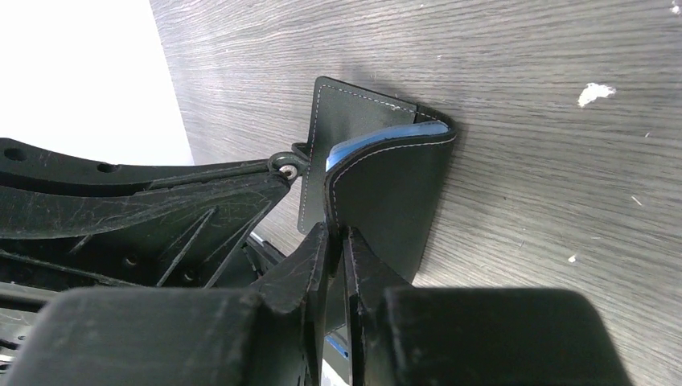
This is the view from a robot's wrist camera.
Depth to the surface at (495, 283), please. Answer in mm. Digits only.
169
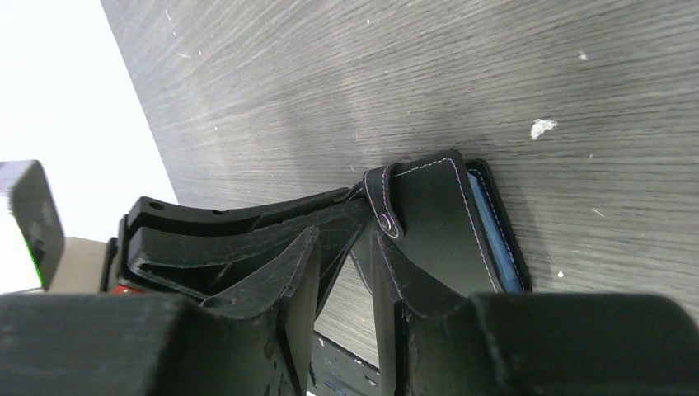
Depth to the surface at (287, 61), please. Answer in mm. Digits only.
236
